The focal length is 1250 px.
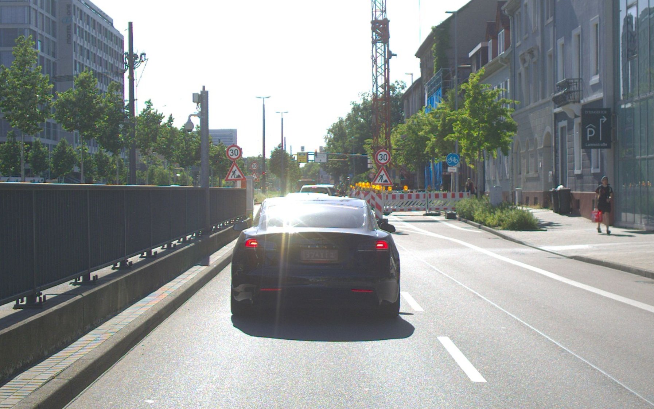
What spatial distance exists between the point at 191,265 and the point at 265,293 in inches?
271

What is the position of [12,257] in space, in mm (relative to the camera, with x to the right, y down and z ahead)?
(-2343, 391, 9328)

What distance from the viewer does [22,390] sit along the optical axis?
27.1 feet

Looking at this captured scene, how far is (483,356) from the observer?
11.6 meters

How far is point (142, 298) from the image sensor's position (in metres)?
14.5

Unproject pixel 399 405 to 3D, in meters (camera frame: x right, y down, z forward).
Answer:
(0.52, 1.43, 8.97)

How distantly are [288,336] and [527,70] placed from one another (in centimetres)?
5861

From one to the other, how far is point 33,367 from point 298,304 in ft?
15.9

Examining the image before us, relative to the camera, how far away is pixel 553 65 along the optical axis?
200ft

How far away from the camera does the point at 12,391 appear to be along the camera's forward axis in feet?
27.0

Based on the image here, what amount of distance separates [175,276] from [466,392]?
28.6ft

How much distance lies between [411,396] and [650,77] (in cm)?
3580

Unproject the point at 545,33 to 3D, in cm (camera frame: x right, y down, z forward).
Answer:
(1100, -854, 6291)

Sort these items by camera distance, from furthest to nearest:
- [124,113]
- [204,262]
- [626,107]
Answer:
[124,113]
[626,107]
[204,262]

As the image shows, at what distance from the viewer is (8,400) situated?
7.87 metres

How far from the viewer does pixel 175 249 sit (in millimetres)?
19963

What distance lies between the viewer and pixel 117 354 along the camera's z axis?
409 inches

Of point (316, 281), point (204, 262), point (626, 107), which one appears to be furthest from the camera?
point (626, 107)

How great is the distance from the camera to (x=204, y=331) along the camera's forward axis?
1324cm

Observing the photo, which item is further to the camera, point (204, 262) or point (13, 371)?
point (204, 262)

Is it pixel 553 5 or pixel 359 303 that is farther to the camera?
pixel 553 5

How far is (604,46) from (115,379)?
42312mm

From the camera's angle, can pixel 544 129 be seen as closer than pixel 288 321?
No
